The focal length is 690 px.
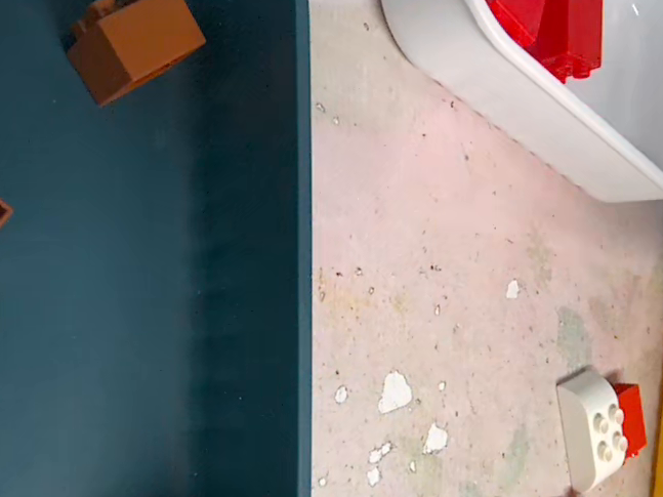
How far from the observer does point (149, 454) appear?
0.251 m

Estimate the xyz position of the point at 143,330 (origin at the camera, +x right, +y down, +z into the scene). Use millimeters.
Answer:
(-67, 29, 255)

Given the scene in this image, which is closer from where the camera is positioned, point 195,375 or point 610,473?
point 195,375

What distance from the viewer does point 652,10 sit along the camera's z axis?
0.447 metres

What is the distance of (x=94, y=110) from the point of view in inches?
9.94

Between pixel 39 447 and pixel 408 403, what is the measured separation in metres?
0.166

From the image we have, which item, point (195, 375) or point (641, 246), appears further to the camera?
point (641, 246)

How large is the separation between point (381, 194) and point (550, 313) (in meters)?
0.141

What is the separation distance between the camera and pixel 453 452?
344 mm

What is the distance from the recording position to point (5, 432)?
0.227 metres

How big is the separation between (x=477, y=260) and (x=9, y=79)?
0.230 metres

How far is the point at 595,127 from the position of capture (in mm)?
329

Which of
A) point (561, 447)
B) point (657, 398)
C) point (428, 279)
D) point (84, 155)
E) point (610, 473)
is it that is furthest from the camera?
point (657, 398)

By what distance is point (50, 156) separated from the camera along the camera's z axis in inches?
9.56

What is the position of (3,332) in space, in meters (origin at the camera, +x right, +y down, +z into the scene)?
(-0.105, 0.027, 0.230)

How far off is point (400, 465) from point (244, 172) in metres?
0.158

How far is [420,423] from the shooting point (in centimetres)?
33.3

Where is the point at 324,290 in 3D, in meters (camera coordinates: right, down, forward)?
(-0.002, 0.019, 0.306)

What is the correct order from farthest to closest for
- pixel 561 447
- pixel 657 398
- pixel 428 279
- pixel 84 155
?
pixel 657 398 → pixel 561 447 → pixel 428 279 → pixel 84 155

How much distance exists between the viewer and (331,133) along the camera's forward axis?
0.316 m

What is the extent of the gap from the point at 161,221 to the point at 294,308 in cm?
7.1

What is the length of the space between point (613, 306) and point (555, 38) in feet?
0.555

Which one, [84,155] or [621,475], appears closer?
[84,155]
